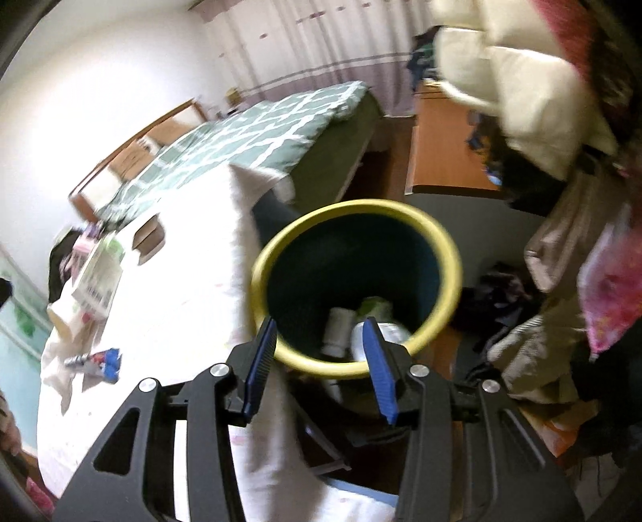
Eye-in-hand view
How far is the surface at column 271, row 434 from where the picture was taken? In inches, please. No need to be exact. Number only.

6

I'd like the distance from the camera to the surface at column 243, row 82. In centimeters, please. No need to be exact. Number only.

260

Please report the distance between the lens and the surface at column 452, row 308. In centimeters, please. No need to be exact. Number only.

20

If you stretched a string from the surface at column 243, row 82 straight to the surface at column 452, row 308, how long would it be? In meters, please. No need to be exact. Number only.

3.66

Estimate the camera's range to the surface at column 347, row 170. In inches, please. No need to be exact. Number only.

51

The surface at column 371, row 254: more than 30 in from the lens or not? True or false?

False

